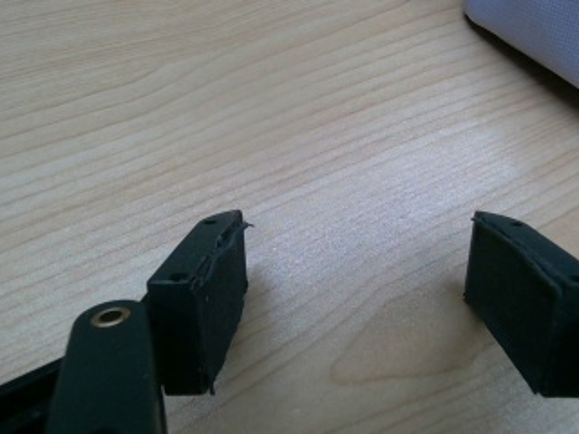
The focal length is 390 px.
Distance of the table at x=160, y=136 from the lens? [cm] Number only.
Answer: 13.8
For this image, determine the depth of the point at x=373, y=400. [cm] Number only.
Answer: 9.2
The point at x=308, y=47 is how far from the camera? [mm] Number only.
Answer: 158
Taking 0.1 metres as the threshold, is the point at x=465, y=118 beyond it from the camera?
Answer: yes
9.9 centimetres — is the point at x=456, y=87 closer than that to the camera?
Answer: no
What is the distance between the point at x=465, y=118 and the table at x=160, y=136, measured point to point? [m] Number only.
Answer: 0.107
